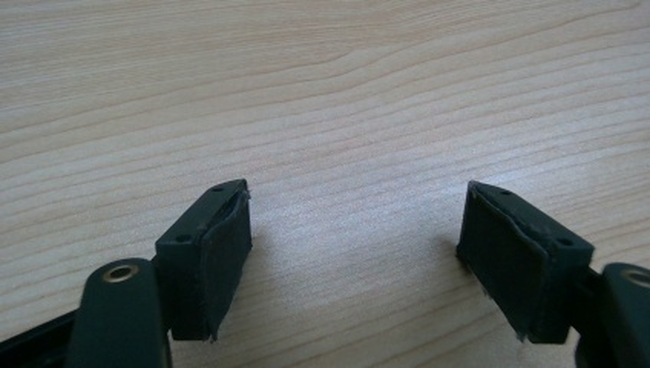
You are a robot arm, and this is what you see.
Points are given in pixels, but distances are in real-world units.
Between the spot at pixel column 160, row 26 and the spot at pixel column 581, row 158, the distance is 195 mm.
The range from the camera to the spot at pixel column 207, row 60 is 149 mm.
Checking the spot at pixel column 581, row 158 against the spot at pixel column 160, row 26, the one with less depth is the spot at pixel column 581, row 158.
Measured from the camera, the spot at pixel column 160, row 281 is 64 mm away.
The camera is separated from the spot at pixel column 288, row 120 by 134 mm.
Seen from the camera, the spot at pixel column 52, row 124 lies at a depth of 130 mm.
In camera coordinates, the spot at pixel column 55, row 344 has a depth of 62 mm.
